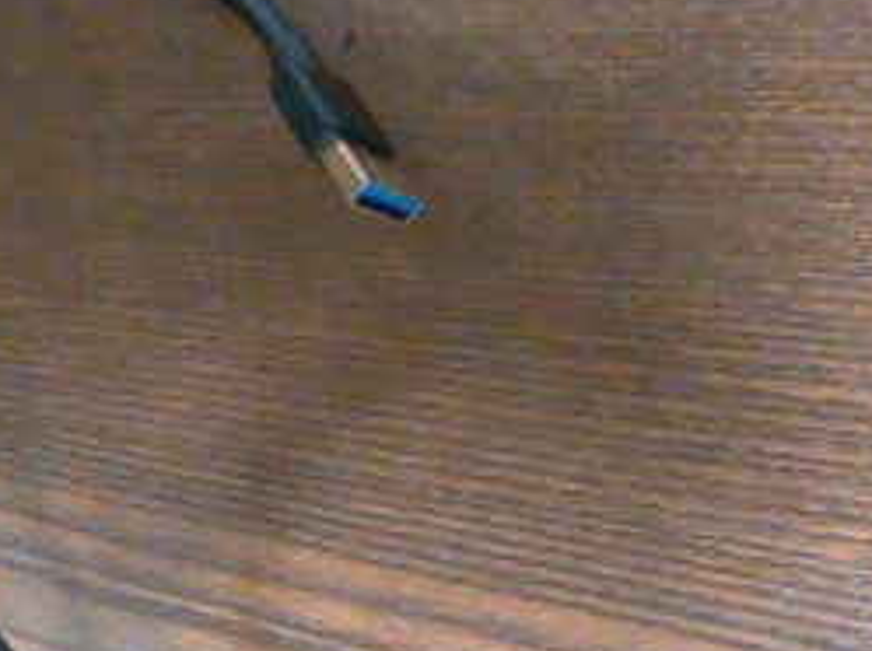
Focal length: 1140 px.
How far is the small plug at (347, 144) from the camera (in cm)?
20.1
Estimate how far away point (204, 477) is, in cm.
20.4
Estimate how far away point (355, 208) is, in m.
0.199
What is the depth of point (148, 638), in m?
0.204
